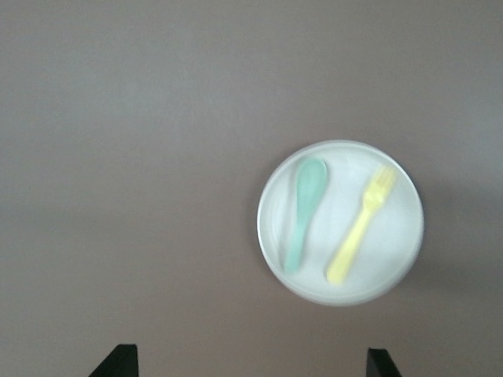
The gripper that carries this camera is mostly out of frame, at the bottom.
Follow the gripper's pointing line: does it get within 2 inches of the spoon at (312, 169)?
No.

what correction lines the end effector up with the plate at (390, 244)? horizontal and vertical
Answer in a sentence.
Jog 6.0 inches to the right and 0.3 inches up.

How much further along its pointing direction must the tool tip go to reach the level of the plate? Tell me briefly.
About 12.8 inches along the axis.

Depth estimate for the spoon at (312, 169), please. Answer in a sentence.
Its depth is about 18.5 inches.

